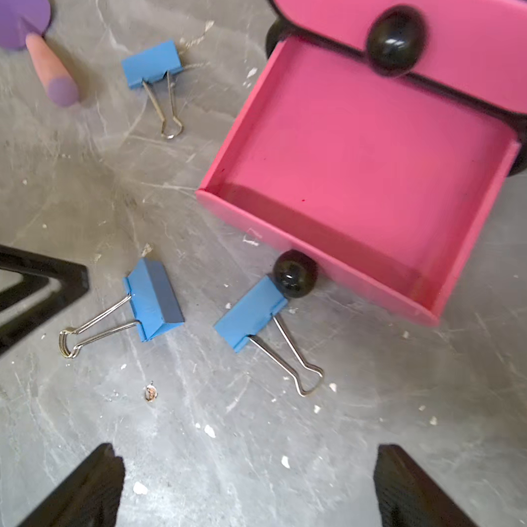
### Judged from the camera's view, is the sentence 'the round black knob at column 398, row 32 is not on the gripper's left' false or true? Return JSON.
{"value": "true"}

### If I tell you to grab whichever is farther right in the image, which do you take, the round black knob or the blue clip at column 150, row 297? Return JSON.
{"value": "the round black knob"}

### Suppose the photo fades out column by column, beginning on the left. Is the blue clip gone before the middle of the picture? Return JSON.
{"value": "yes"}

### Scanning the photo from top to bottom, which of the blue clip or the round black knob would you reach last? Return JSON.
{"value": "the blue clip"}

